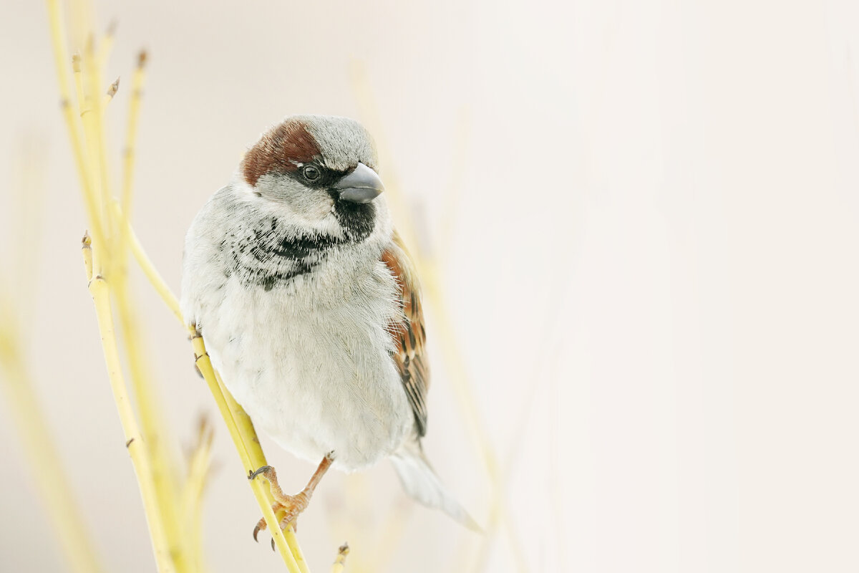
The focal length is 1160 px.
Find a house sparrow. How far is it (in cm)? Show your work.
Pixel: (315, 307)
Opposite edges: (267, 132), (360, 469)
Span in the image = √((360 − 267)² + (469 − 132)²) = 350 px
Actual span ≈ 9.5 cm
Depth = focal length × actual span ÷ span in the image = 1160 × 9.5 ÷ 350 = 31.5 cm
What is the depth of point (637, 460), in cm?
42.7
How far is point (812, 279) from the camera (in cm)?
35.6
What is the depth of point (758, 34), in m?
0.396
